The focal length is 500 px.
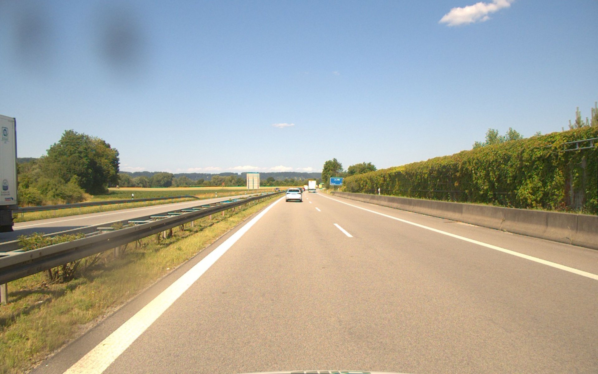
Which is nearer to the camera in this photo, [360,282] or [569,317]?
[569,317]

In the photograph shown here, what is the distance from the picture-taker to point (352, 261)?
1091 cm

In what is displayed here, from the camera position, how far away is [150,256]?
10361mm

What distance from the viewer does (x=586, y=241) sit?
14.1 meters

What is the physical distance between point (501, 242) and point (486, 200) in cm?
1246

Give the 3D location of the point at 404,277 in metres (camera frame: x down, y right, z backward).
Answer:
(1.59, 1.79, -8.94)

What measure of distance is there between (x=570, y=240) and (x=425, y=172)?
75.5 feet

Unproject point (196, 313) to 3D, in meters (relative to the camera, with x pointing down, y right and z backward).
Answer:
(1.55, -1.36, -6.34)

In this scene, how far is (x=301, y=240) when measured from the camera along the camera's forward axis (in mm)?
15080

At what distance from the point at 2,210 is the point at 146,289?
11421 mm

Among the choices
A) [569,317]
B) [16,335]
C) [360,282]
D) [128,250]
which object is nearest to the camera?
[16,335]

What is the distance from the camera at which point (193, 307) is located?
21.9ft

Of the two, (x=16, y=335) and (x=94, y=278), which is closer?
(x=16, y=335)

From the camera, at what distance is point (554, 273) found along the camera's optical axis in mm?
9664

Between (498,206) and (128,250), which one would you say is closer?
(128,250)

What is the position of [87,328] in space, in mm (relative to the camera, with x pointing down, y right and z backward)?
(1576, -2476, -5739)

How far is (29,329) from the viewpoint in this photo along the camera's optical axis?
5.44 m

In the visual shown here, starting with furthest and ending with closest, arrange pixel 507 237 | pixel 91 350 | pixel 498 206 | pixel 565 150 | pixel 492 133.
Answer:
pixel 492 133
pixel 498 206
pixel 565 150
pixel 507 237
pixel 91 350

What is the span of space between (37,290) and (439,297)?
19.7 ft

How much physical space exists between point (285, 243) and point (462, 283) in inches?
258

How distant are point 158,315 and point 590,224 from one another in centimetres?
1264

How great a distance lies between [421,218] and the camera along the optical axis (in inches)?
1030

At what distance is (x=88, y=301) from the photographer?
6.70 meters
